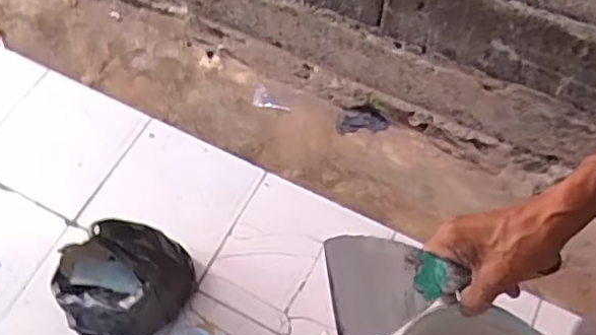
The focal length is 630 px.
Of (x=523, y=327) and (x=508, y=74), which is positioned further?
(x=508, y=74)

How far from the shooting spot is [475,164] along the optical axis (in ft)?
4.89

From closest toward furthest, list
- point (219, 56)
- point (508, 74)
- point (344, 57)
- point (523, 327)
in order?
point (523, 327), point (508, 74), point (344, 57), point (219, 56)

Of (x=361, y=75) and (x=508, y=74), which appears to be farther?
(x=361, y=75)

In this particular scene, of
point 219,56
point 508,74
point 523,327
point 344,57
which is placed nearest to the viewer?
point 523,327

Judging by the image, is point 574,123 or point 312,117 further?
point 312,117

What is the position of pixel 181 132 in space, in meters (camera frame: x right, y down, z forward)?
(-0.277, -0.083, 1.479)

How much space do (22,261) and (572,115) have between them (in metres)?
1.19

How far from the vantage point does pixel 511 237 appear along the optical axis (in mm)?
514

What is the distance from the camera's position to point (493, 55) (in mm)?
1256

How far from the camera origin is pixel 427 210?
4.789 ft

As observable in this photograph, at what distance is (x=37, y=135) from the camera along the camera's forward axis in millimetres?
1456

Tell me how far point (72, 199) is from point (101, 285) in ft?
0.93

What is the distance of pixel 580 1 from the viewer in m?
1.06

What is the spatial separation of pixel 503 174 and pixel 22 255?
3.597 ft

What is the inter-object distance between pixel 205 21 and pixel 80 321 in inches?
31.42

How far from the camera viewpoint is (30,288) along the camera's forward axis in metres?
1.31

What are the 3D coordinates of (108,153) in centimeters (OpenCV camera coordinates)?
(-44.4, -3.2, 144.8)

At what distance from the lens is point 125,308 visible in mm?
1122

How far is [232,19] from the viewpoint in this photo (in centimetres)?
153.1

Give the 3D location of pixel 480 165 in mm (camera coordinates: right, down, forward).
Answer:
(424, -3, 1484)

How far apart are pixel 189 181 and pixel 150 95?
31.0cm

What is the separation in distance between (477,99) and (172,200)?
2.305 feet
